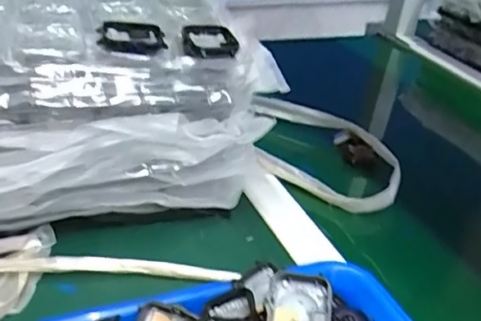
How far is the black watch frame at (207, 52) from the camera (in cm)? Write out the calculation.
Edge pixels: (182, 42), (238, 42)
Actual size ≈ 4.2 cm
Apparent size = 238 − 182 = 56 px
Focal length ≈ 540 px
Distance from the camera = focal length × actual size / apparent size = 540 × 4.2 / 56 = 40.5 cm
